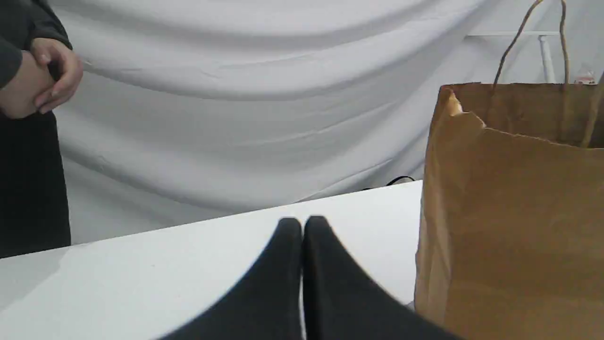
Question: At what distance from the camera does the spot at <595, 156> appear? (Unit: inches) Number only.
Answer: 10.6

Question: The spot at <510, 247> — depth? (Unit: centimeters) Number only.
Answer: 32.2

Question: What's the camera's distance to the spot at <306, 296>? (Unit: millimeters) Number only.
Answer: 98

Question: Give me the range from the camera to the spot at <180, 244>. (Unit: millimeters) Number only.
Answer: 645

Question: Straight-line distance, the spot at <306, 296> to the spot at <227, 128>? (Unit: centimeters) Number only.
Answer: 112.0

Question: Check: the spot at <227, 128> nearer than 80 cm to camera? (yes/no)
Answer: no

